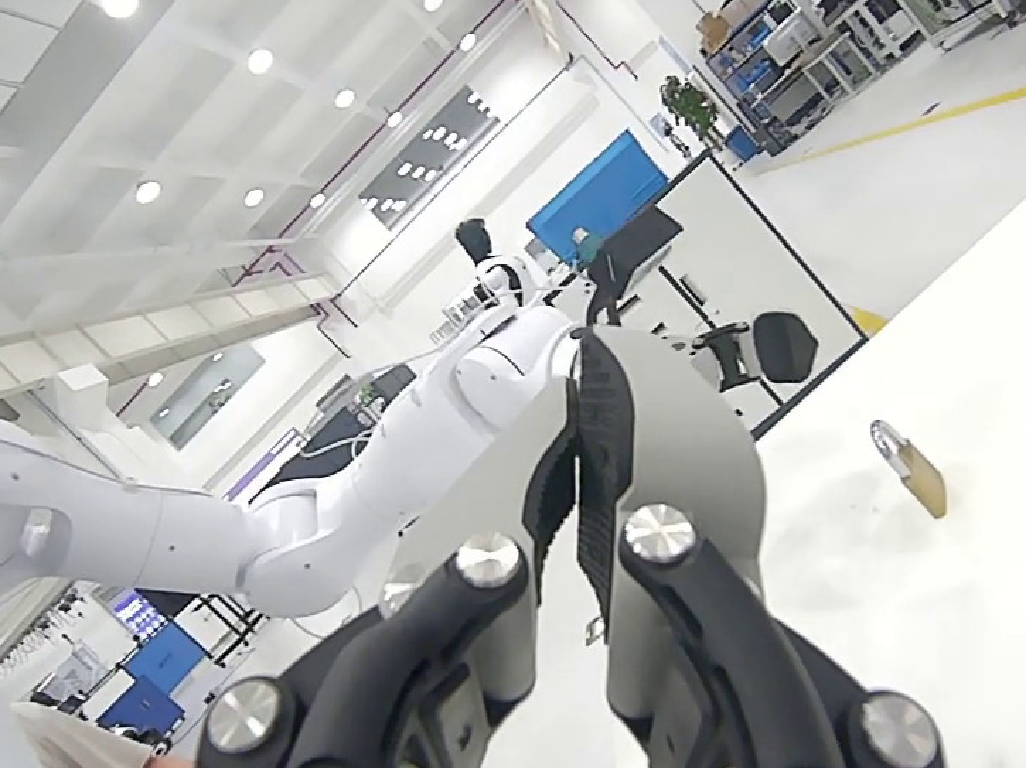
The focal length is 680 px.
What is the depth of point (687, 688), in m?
0.079
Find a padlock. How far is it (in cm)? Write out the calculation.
Location: (910, 466)
Endpoints: (872, 424), (947, 507)
Span in pixels = sqrt((947 - 872)^2 + (507 - 424)^2) = 112 px
Real span: about 6.5 cm
Depth = focal length * real span / span in pixels = 680 * 6.5 / 112 = 39.5 cm
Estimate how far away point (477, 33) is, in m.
5.756
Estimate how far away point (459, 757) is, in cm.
8.1
